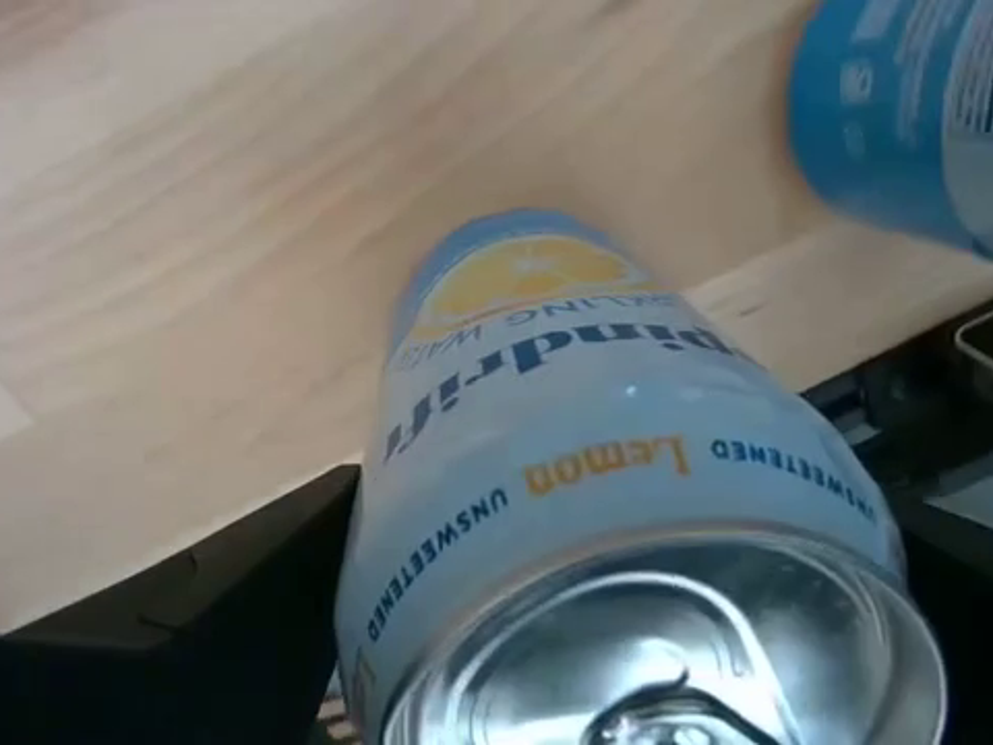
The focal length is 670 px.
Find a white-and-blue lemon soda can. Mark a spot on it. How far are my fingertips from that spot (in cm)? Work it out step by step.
Where the fingertips would meet: at (576, 495), depth ~ 11.0 cm
White-and-blue lemon soda can: at (613, 477), depth ~ 6.2 cm
Ahead = object depth - fingertip depth = 6.2 - 11.0 = -4.8 cm
Right of the fingertips ~ -0.1 cm
Down from the fingertips ~ -1.0 cm
Distance = sqrt(ahead**2 + right**2 + down**2) = sqrt((-4.8)**2 + (-0.1)**2 + (-1.0)**2) = 4.9 cm
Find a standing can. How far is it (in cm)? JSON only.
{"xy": [985, 125], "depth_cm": 10.2}
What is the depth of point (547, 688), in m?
0.064
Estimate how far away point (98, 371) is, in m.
0.168
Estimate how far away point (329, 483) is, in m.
0.096
